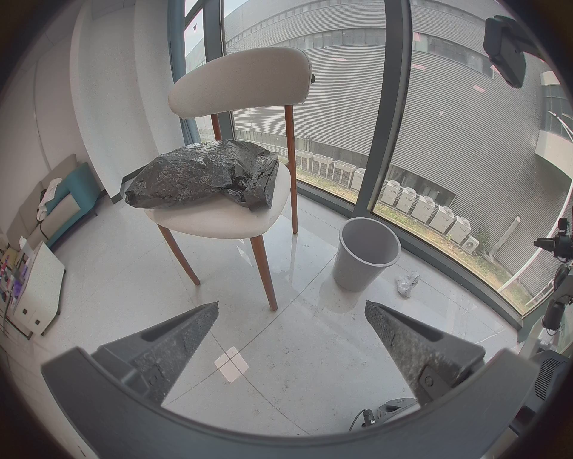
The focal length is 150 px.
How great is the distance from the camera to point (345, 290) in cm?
59.7

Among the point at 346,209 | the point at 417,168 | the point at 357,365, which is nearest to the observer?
the point at 357,365

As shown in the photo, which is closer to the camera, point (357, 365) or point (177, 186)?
point (177, 186)

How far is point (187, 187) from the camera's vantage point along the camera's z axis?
9.81 inches

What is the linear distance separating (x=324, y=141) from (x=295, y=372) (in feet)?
3.652

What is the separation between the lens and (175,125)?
155.0cm

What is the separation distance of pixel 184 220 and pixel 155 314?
587mm

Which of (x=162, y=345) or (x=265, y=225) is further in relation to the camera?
(x=265, y=225)

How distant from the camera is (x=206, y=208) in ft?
0.911

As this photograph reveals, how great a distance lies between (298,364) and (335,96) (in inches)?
46.54

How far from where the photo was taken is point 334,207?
37.89 inches

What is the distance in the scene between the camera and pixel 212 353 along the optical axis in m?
0.428

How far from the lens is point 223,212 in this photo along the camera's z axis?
0.894 feet

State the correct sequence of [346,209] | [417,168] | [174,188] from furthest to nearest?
[346,209], [417,168], [174,188]

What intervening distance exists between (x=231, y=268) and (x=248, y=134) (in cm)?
122.1

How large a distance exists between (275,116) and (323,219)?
82.2 cm

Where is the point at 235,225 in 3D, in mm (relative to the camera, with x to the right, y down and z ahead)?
(-90, -8, 264)

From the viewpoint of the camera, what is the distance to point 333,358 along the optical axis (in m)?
0.418

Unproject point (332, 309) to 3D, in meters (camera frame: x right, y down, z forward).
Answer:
(0.179, 0.309, 0.545)

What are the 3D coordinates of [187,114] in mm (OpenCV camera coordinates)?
(-334, -389, 391)

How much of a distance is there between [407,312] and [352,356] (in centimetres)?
30.7

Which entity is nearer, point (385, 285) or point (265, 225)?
point (265, 225)

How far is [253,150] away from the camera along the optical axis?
476 millimetres
